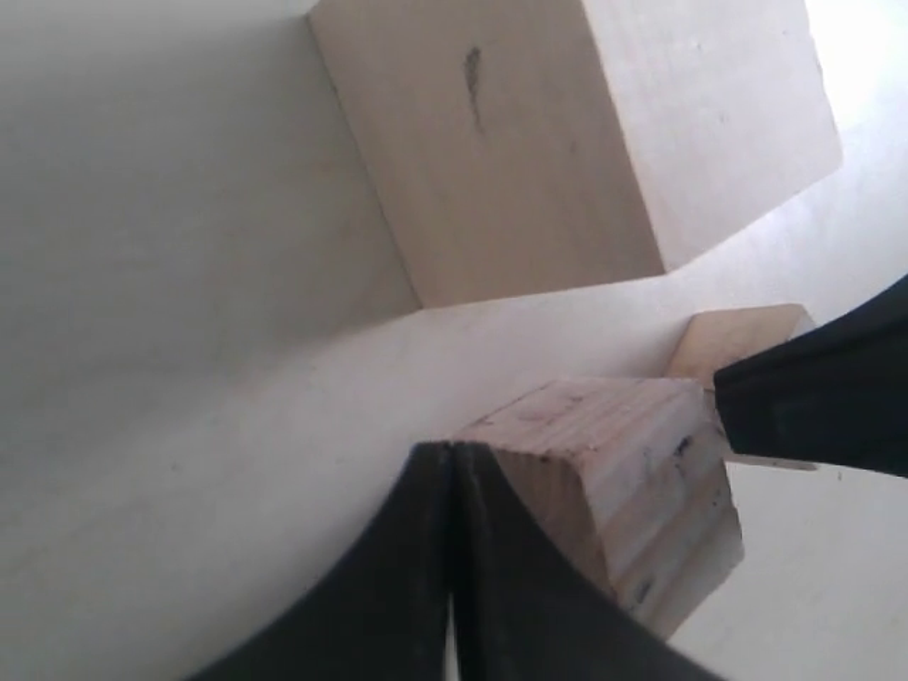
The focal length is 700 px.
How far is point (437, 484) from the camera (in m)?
0.10
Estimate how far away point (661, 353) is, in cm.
24.7
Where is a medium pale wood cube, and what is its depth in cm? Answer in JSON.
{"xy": [554, 145], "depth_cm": 13.2}
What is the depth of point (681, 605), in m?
0.16
